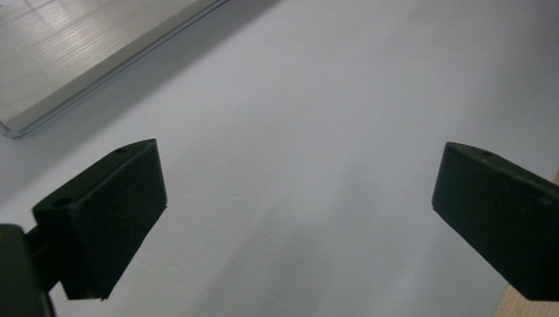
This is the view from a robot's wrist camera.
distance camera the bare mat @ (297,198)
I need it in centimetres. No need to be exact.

15 centimetres

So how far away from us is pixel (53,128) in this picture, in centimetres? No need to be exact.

19 centimetres

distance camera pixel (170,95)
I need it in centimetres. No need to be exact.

20 centimetres

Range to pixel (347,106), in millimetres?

184 millimetres

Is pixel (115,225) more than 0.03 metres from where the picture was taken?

yes

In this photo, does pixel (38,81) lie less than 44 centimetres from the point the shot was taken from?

yes

